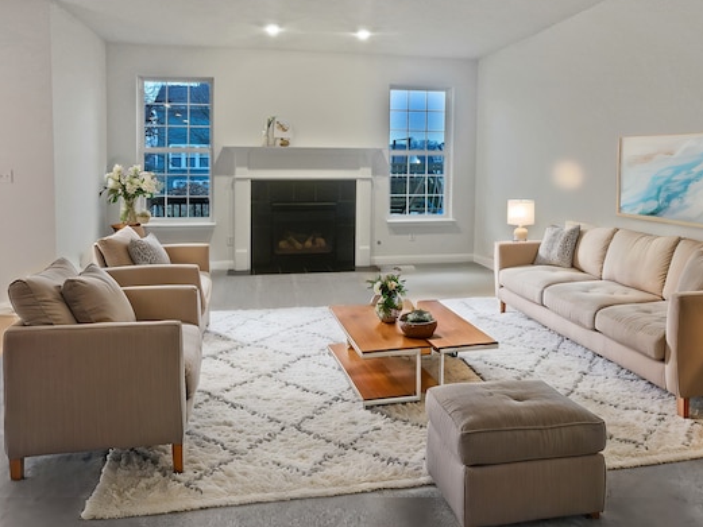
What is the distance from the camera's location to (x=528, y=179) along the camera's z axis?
309 inches

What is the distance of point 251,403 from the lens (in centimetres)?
381

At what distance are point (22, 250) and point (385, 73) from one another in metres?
4.95

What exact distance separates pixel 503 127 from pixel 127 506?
6913mm

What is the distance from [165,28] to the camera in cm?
746

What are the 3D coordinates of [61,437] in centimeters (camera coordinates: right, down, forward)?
(-118, 71, 284)

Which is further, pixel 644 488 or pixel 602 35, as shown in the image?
pixel 602 35

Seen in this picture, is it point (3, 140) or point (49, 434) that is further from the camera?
point (3, 140)

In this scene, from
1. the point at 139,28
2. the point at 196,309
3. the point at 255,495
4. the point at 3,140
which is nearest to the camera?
the point at 255,495

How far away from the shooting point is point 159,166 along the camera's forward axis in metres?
8.80

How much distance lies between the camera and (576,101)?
6.68 m

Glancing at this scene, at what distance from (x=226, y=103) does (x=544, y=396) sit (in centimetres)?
681

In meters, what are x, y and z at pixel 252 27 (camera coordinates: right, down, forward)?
(-1.02, -2.45, 7.36)

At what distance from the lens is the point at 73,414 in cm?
283

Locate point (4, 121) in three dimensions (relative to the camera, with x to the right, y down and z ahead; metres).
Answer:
(-2.94, -1.20, 6.01)

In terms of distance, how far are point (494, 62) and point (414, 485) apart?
6.93 metres

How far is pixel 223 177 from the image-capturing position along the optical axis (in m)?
8.78

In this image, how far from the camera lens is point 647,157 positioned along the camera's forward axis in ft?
18.3

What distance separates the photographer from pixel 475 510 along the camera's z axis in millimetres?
2480

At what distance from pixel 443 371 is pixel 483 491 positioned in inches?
59.5

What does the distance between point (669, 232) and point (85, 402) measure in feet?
14.5

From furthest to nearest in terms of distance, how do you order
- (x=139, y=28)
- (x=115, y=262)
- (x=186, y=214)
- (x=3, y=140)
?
(x=186, y=214)
(x=139, y=28)
(x=3, y=140)
(x=115, y=262)

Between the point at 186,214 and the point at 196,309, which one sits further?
the point at 186,214
